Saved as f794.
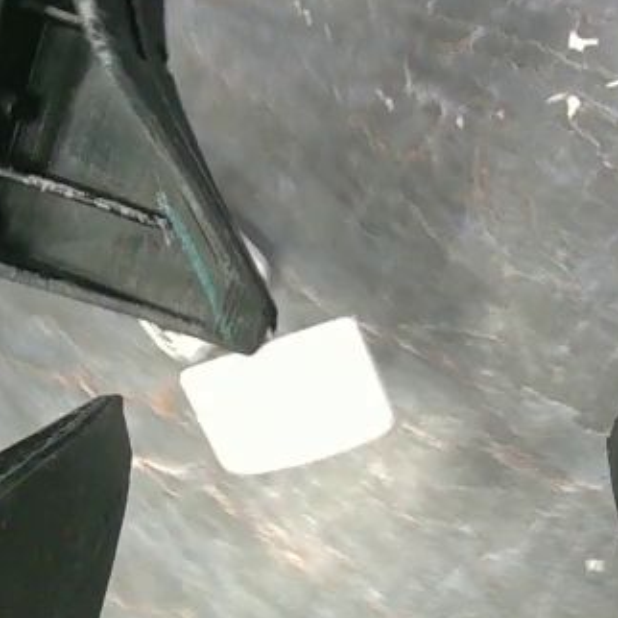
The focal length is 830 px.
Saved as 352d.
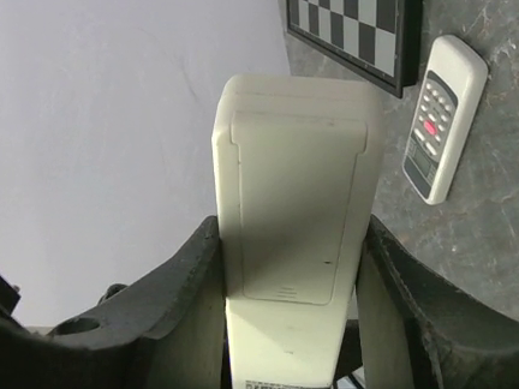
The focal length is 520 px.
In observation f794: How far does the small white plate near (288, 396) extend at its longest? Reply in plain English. 1.9 inches, roughly.
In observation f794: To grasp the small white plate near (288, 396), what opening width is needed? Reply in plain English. 1.3 inches
